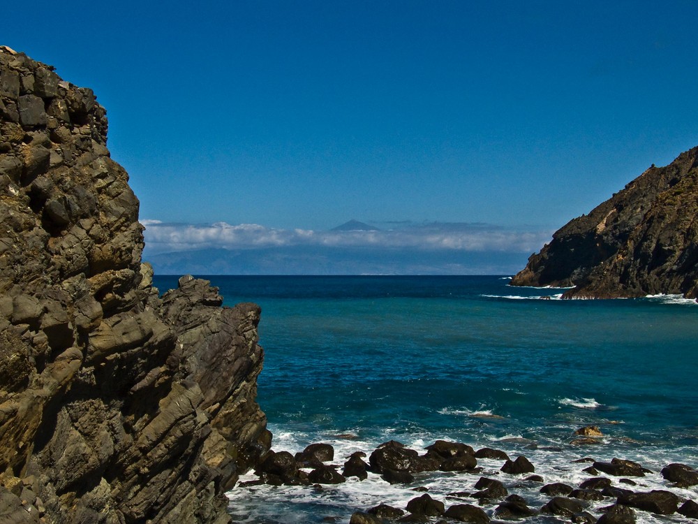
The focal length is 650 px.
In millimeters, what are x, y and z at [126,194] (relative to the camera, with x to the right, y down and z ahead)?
(-5146, -1559, 15094)

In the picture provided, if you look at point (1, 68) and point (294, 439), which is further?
point (294, 439)

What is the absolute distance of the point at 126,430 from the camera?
1552cm

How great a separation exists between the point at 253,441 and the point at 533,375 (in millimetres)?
27750

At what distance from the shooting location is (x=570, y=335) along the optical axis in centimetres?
7444

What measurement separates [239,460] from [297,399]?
13.2m

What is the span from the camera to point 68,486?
1313 cm

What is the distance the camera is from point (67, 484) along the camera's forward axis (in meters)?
13.1

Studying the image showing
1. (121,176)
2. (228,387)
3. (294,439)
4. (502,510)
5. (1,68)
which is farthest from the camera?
(294,439)

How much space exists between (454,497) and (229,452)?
924cm

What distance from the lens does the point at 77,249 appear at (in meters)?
13.3

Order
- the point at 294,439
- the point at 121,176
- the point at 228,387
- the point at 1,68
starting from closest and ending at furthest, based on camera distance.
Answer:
the point at 1,68, the point at 121,176, the point at 228,387, the point at 294,439

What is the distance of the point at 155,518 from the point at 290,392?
2583 cm

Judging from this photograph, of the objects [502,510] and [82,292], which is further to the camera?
[502,510]

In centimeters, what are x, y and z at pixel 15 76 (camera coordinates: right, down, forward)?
(-633, -352, 1238)

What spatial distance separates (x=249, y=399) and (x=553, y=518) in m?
13.5

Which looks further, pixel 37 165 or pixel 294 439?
pixel 294 439

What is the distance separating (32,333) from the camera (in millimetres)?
11469

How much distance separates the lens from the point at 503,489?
81.5 feet

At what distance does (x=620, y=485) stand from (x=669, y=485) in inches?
73.0

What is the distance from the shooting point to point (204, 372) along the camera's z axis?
25656mm

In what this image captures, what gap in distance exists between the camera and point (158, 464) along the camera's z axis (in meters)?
16.3

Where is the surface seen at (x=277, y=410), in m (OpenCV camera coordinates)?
(-4.18, 8.66, 38.06)
